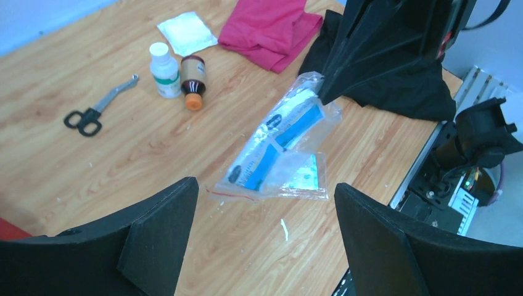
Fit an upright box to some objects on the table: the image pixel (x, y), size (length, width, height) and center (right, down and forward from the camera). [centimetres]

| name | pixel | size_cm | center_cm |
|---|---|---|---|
| white bottle | [164, 68] | [4.0, 3.8, 9.9] | [-16.2, -12.3, 45.9] |
| brown bottle | [193, 75] | [9.7, 4.3, 4.4] | [-12.3, -11.5, 49.1] |

